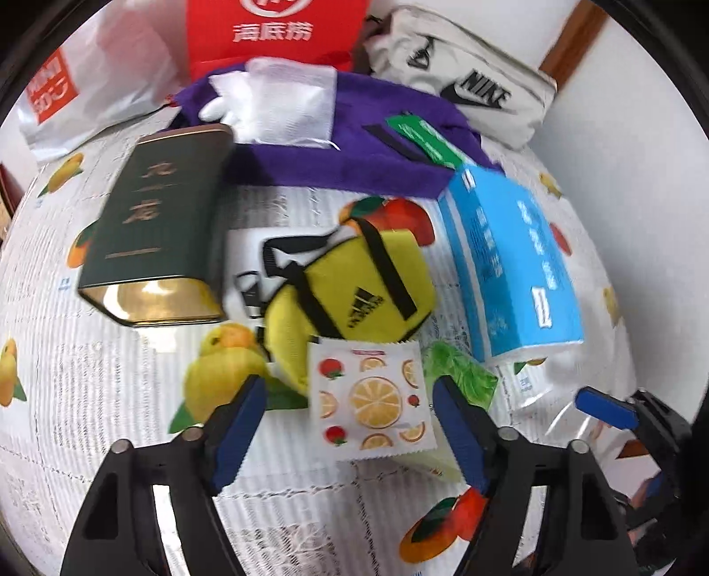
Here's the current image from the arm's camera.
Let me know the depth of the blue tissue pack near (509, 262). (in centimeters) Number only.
15.4
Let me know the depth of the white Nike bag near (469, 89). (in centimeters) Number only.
27.6
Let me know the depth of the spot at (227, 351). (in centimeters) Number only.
14.9
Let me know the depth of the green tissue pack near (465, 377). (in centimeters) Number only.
15.4
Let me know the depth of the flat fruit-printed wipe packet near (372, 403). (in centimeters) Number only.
12.7
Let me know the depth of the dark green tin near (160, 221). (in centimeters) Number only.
10.2
